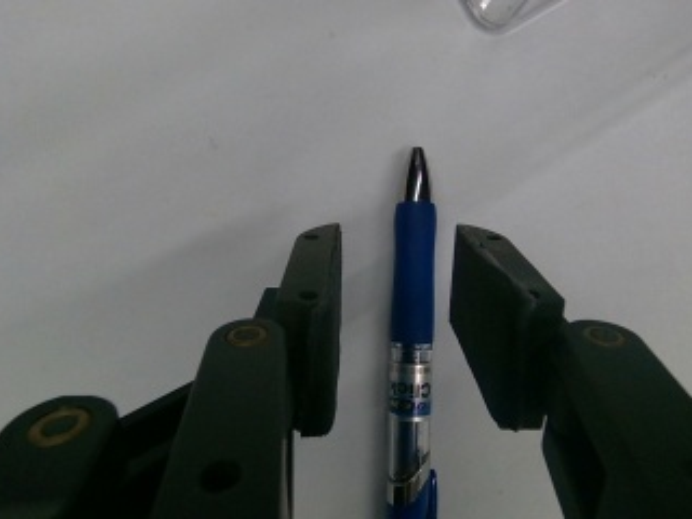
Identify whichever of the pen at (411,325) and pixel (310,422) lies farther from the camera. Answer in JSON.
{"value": "pen at (411,325)"}
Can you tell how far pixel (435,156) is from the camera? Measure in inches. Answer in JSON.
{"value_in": 5.4}
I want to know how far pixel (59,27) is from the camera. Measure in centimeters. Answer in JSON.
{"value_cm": 13.0}
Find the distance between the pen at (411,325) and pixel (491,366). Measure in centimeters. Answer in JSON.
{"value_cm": 3.9}
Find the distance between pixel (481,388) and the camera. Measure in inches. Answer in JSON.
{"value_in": 3.7}
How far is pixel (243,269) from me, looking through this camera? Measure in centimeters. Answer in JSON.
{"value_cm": 13.2}
